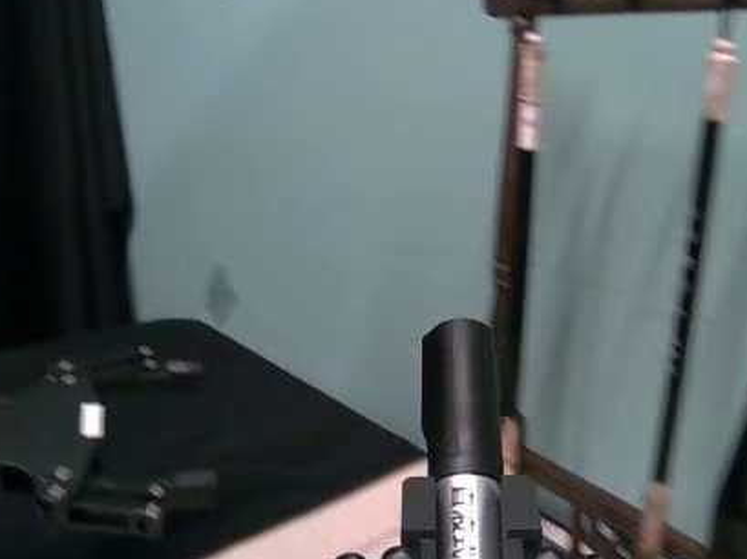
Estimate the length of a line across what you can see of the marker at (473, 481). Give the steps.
True size ≈ 1.4 cm
Edge pixels: (436, 483), (499, 480)
Size in the image = sqrt((499 - 436)^2 + (483 - 480)^2) = 63 px
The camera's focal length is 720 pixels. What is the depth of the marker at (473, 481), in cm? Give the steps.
Depth = focal length * true size / size in the image = 720 * 1.4 / 63 = 16.0 cm
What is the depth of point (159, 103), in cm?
86.0
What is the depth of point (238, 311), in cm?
80.1
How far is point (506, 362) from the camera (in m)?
0.362
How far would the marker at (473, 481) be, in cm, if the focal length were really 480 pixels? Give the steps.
Depth = focal length * true size / size in the image = 480 * 1.4 / 63 = 10.7 cm
